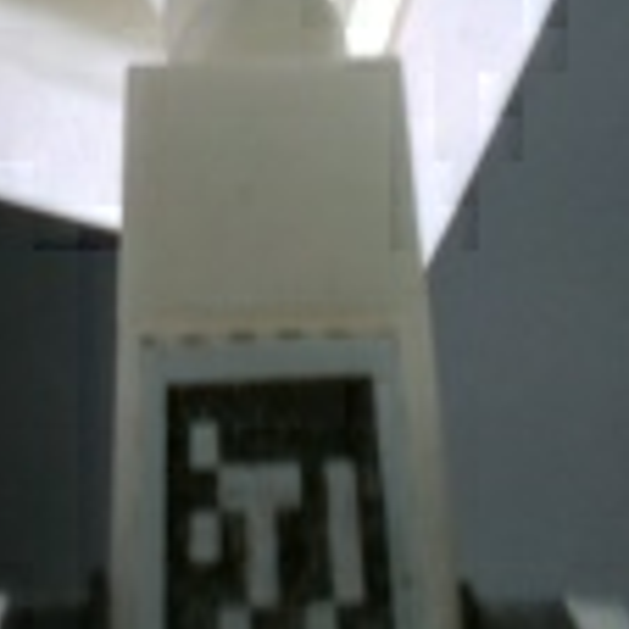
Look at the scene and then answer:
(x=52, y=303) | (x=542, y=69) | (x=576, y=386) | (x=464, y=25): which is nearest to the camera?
(x=464, y=25)

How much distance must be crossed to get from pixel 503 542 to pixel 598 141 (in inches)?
4.12

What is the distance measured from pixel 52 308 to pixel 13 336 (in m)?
0.013

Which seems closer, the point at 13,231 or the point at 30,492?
the point at 13,231

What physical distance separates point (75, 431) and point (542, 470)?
13.1cm

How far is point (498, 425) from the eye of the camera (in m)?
0.246

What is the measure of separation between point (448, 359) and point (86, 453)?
0.099 metres

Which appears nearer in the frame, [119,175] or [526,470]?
[119,175]

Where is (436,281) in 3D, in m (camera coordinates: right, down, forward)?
(0.029, -0.005, 0.213)

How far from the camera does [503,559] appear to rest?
0.284m

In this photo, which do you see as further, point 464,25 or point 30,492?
point 30,492

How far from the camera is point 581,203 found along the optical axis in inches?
7.96

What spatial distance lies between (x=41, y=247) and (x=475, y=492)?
133 mm

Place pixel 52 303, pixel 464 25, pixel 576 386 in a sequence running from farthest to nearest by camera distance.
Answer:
pixel 576 386 → pixel 52 303 → pixel 464 25

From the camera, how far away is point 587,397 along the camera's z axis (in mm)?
241

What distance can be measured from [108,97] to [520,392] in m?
0.139

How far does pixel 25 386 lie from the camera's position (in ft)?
0.731

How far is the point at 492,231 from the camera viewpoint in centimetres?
20.5

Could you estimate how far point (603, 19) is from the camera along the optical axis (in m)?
0.176

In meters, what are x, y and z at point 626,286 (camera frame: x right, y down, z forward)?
(0.073, -0.004, 0.218)

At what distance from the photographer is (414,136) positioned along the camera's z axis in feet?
0.473

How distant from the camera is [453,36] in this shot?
133 mm

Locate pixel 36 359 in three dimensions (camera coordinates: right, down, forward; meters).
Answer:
(-0.070, 0.007, 0.217)
